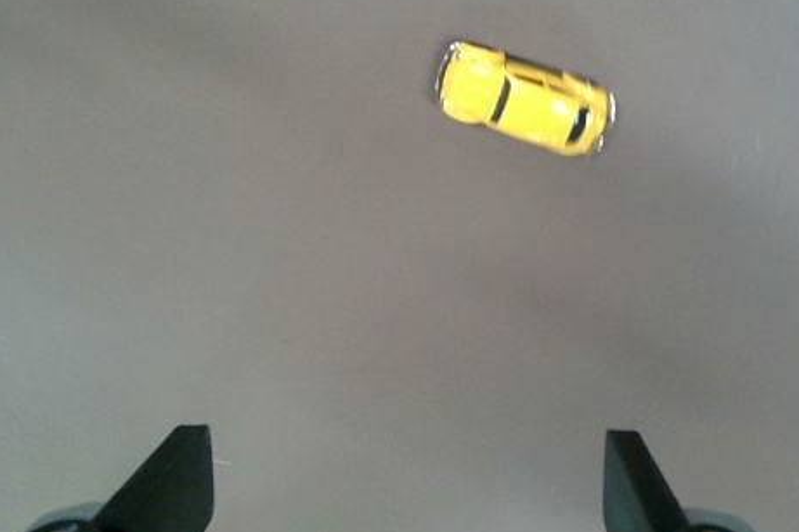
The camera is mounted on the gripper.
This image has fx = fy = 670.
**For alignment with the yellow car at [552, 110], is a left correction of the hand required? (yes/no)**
No

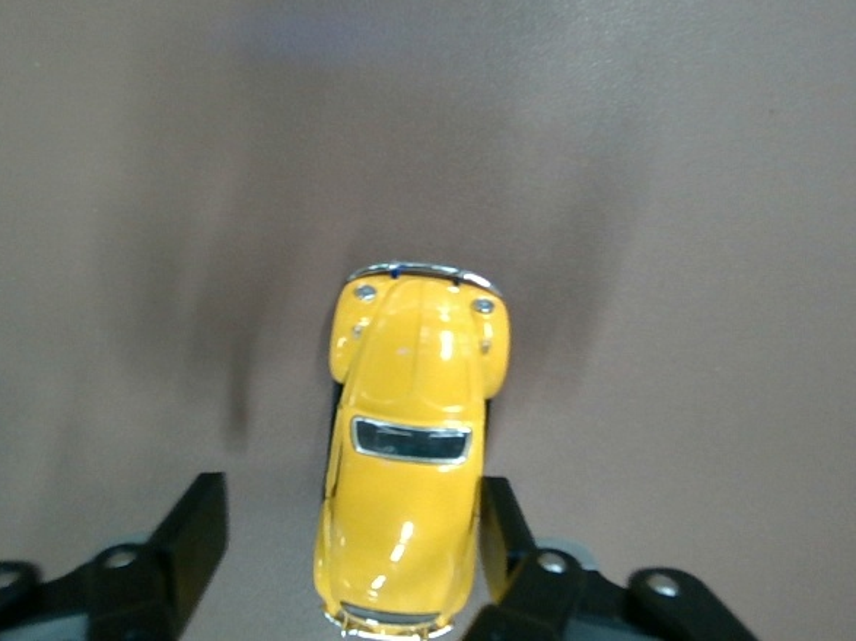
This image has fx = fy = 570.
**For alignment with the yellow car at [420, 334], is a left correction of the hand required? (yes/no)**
No

